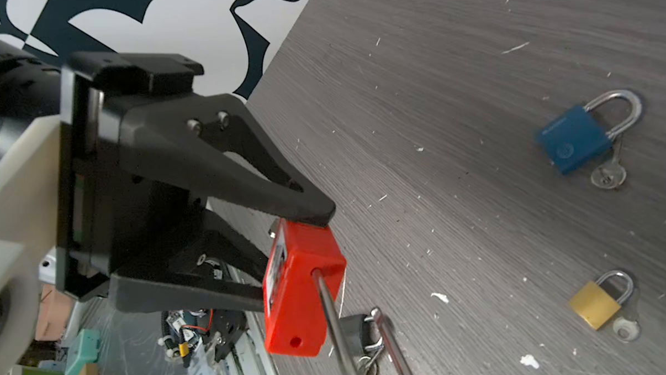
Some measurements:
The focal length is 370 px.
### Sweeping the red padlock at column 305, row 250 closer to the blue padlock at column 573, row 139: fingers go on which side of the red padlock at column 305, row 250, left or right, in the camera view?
left

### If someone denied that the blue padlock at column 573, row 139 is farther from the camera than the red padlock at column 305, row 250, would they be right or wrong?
wrong

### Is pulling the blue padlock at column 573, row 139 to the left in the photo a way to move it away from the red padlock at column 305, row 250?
no

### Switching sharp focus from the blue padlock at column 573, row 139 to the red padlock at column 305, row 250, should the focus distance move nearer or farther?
nearer

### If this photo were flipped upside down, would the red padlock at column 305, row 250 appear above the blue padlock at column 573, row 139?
yes

